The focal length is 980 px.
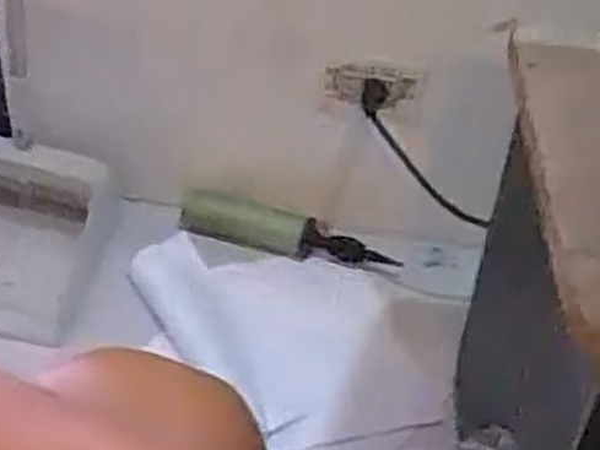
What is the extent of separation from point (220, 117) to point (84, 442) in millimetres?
987

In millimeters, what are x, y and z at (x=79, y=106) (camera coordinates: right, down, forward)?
(-316, -170, 1393)

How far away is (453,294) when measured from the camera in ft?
3.775

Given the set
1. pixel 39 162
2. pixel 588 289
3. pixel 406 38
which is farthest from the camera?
pixel 39 162

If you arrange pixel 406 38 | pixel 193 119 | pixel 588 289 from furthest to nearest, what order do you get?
1. pixel 193 119
2. pixel 406 38
3. pixel 588 289

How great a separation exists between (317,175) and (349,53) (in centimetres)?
21.2

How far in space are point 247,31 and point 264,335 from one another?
0.363 metres

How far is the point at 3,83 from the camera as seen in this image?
1172 mm

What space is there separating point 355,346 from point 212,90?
0.384 meters

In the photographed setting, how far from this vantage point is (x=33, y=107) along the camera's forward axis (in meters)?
1.436

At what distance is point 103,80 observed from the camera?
1345 mm

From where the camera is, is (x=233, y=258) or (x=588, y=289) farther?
(x=233, y=258)

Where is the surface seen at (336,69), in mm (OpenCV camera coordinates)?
(41, -174, 1091)

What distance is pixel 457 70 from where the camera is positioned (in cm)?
108.8

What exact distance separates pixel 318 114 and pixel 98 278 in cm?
33.0

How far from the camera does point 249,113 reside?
126.7cm

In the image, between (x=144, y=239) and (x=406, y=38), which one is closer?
(x=406, y=38)

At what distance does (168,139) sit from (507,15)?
554 mm

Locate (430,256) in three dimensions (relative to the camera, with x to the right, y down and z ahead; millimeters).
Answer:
(163, 40, 1221)

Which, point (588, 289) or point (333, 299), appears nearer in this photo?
point (588, 289)

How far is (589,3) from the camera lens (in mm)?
1038

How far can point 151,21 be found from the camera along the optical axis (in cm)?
122.2

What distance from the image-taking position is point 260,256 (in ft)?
3.923
